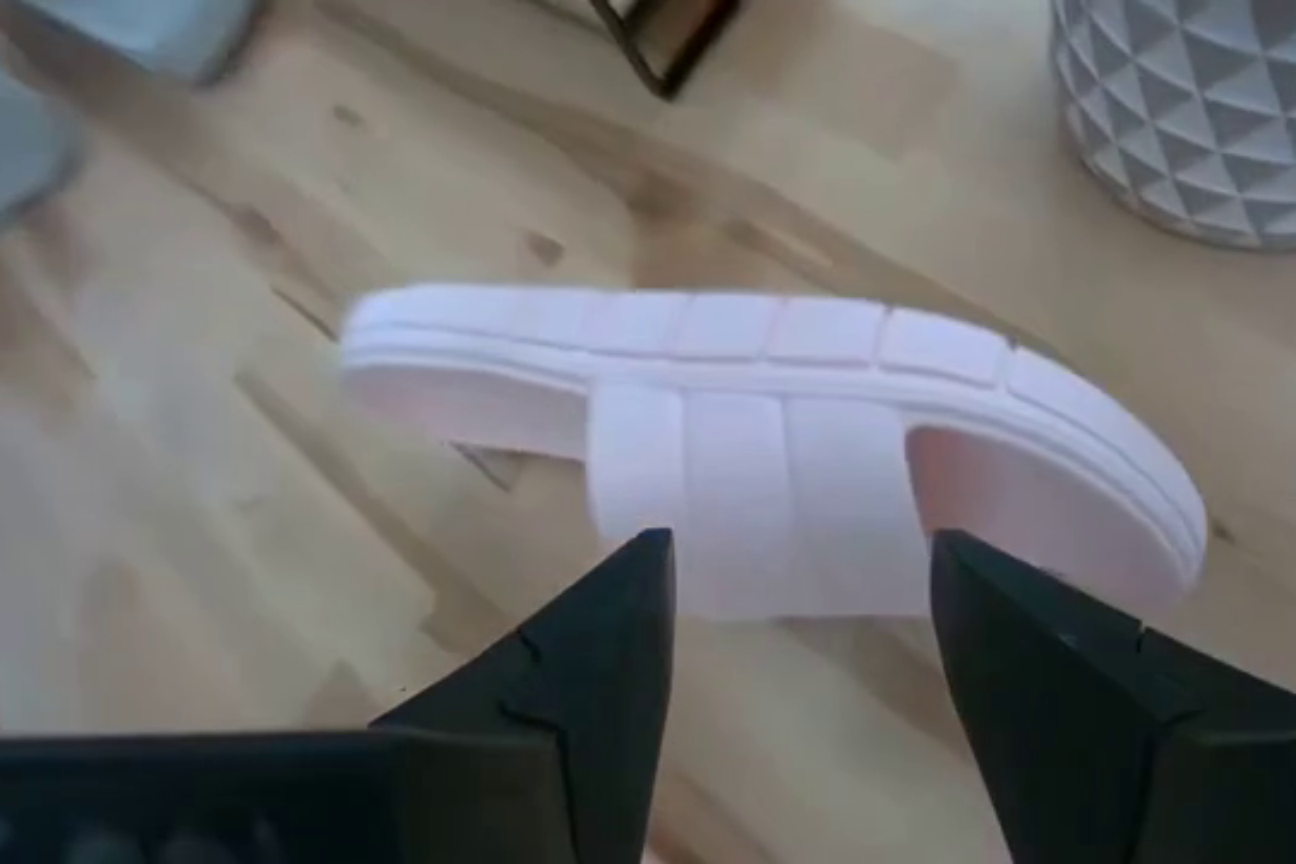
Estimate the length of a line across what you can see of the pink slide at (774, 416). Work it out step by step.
Real span ≈ 7.4 cm
Edge pixels: (768, 614), (778, 298)
Apparent span = √((778 - 768)² + (614 - 298)²) = 316 px
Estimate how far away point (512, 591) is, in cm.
27.4
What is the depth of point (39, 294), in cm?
40.3
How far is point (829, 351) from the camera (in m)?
0.159
